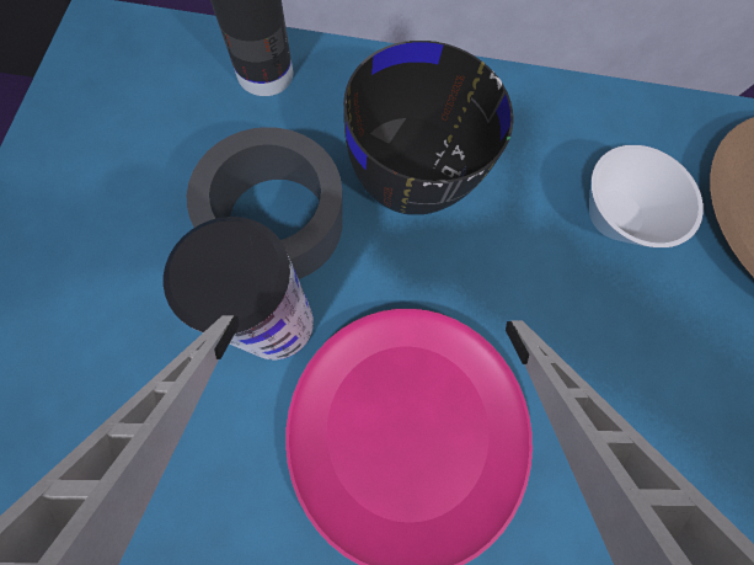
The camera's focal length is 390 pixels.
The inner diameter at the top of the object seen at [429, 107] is 11 cm.
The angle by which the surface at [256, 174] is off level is 90°.
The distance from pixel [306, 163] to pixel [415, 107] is 12 cm.
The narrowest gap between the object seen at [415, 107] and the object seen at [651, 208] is 8 cm.
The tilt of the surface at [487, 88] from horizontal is 89°.
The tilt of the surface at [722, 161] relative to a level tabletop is 27°.
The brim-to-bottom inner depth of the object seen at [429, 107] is 7 cm.
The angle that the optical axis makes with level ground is 74°.
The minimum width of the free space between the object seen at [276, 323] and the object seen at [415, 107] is 9 cm.
